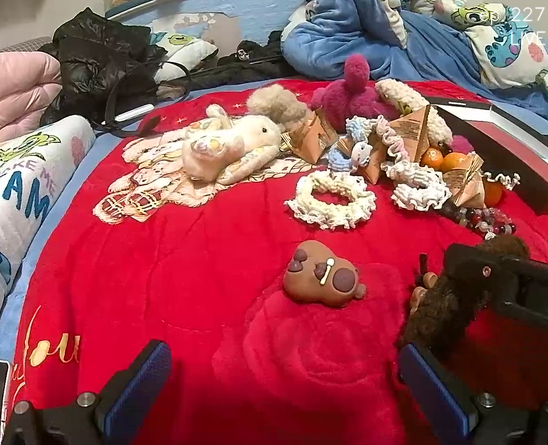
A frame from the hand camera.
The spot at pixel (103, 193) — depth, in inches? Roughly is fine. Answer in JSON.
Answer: {"value_in": 12}
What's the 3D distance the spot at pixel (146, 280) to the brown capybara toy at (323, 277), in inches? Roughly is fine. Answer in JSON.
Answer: {"value_in": 5}
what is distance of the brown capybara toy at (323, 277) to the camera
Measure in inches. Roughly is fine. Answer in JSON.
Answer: {"value_in": 6}
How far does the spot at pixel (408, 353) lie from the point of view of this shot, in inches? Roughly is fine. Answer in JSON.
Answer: {"value_in": 4}
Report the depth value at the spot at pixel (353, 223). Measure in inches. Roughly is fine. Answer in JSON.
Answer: {"value_in": 8}
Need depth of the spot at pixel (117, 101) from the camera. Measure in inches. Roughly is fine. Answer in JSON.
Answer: {"value_in": 27}
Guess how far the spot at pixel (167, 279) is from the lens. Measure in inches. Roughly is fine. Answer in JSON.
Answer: {"value_in": 7}
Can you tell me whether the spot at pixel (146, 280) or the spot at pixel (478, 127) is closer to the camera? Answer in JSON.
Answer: {"value": "spot at pixel (146, 280)"}
